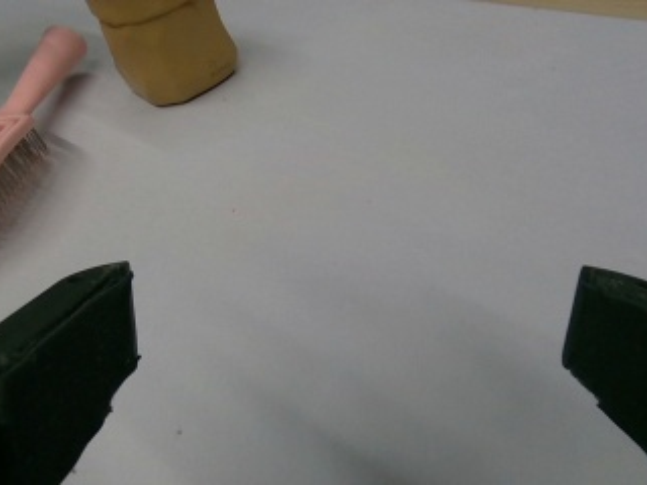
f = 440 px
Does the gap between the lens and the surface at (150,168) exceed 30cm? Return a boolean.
false
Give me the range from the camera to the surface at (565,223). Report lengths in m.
roughly 0.19m
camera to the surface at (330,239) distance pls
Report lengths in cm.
roughly 20cm
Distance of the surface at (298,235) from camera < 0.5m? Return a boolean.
true
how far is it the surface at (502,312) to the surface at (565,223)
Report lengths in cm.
roughly 6cm
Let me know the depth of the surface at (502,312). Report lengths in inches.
roughly 7in
